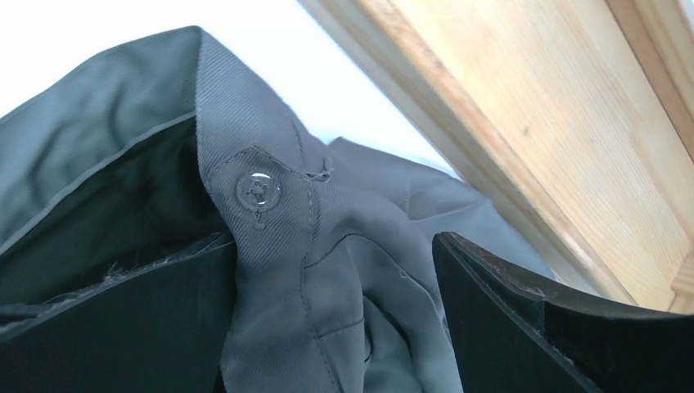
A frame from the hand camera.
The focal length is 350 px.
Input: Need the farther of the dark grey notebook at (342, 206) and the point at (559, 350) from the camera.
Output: Not in view
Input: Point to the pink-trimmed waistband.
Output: Not visible
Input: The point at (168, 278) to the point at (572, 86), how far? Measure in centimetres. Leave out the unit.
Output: 35.3
